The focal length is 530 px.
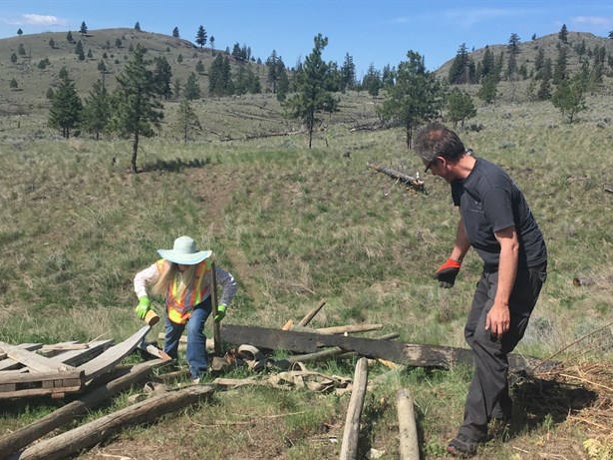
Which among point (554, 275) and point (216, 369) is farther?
point (554, 275)

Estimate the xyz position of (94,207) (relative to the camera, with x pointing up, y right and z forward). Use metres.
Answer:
(0.97, -8.97, 22.41)

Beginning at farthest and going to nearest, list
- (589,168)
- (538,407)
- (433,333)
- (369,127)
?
1. (369,127)
2. (589,168)
3. (433,333)
4. (538,407)

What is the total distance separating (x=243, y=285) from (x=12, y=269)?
759 centimetres

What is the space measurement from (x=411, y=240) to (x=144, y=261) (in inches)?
372

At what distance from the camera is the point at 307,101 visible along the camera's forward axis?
37.6 metres

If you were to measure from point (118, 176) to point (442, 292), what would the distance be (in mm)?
17660

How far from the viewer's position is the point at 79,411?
458 cm

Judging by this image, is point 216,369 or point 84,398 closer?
point 84,398

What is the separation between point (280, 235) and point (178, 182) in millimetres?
7741

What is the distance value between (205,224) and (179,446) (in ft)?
58.9

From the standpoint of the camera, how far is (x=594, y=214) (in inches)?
836

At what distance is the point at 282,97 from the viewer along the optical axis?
76973 mm

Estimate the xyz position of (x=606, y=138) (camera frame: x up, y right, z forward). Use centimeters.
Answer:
(563, 1841, 3285)

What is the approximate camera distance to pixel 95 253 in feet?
61.0

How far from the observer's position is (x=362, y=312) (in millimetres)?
13622

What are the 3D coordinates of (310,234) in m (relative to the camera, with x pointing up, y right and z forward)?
(-0.19, 0.15, 20.35)

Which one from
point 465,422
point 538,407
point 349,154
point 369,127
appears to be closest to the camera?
point 465,422

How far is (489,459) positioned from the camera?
379cm

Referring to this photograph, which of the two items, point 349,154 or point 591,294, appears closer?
point 591,294

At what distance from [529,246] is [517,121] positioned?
167 feet

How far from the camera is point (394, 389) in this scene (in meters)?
5.14

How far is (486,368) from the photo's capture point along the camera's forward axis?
12.7ft
